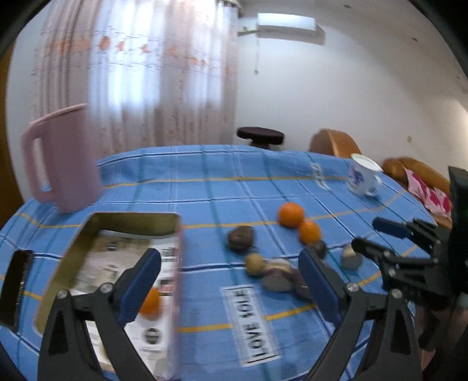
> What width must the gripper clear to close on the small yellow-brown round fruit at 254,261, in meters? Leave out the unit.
0.023
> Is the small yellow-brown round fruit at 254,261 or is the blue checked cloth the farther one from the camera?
blue checked cloth
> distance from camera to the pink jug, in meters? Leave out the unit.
0.261
